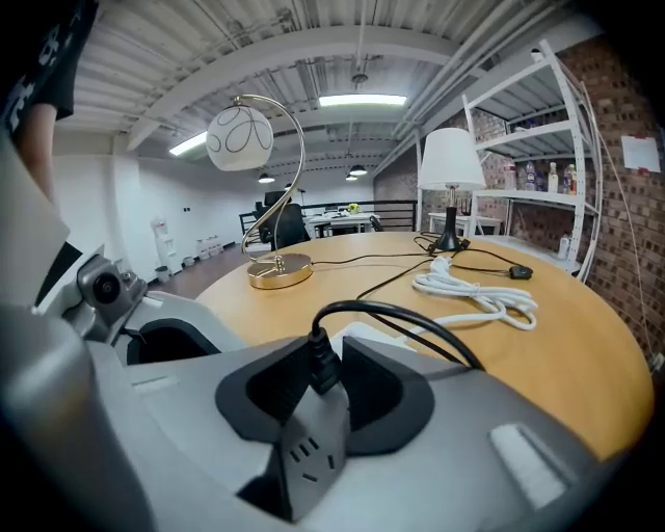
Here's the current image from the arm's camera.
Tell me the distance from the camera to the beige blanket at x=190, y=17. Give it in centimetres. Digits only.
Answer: Beige blanket not visible.
